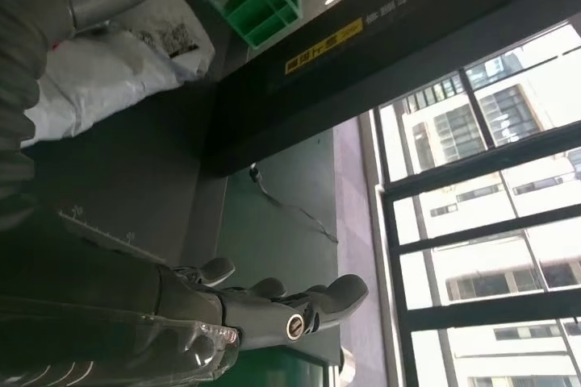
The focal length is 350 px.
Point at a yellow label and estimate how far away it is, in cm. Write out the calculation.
Pixel: (352, 30)
Endpoints: (286, 69), (363, 23)
Size in the image = √((363 - 286)² + (69 - 23)²) = 90 px
Real size ≈ 8.5 cm
Depth = focal length × real size / size in the image = 350 × 8.5 / 90 = 33.1 cm
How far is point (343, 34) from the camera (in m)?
0.324
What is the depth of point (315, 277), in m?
0.566
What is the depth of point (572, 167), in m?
2.065
